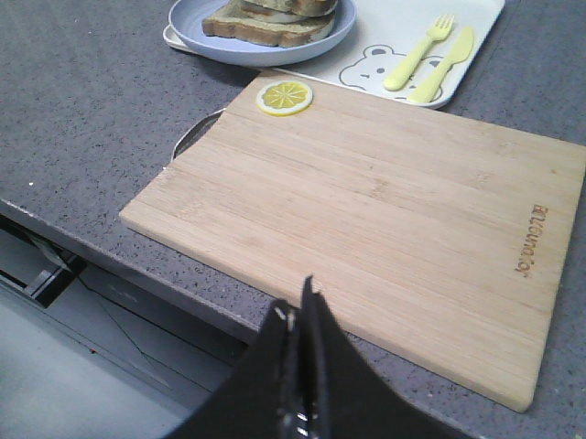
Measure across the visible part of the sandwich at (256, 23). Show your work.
Real size ≈ 15.7 cm
Opposite edges: (202, 23), (333, 23)
Size in pixels = 333 - 202 = 131 px
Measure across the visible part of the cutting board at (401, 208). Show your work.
Real size ≈ 32.1 cm
Opposite edges: (217, 122), (557, 282)
Size in pixels = √((557 - 217)² + (282 - 122)²) = 376 px
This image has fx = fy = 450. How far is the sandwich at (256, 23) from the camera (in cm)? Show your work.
Depth = focal length · real size / size in pixels = 450 · 15.7 / 131 = 53.9 cm
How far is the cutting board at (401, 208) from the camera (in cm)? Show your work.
Depth = focal length · real size / size in pixels = 450 · 32.1 / 376 = 38.4 cm
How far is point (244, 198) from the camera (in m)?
0.382
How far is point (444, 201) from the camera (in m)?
0.362
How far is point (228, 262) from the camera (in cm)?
34.5
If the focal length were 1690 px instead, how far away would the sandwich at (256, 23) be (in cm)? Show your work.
Depth = focal length · real size / size in pixels = 1690 · 15.7 / 131 = 202.5 cm
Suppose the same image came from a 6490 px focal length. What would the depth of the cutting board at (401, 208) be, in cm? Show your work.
Depth = focal length · real size / size in pixels = 6490 · 32.1 / 376 = 554.1 cm
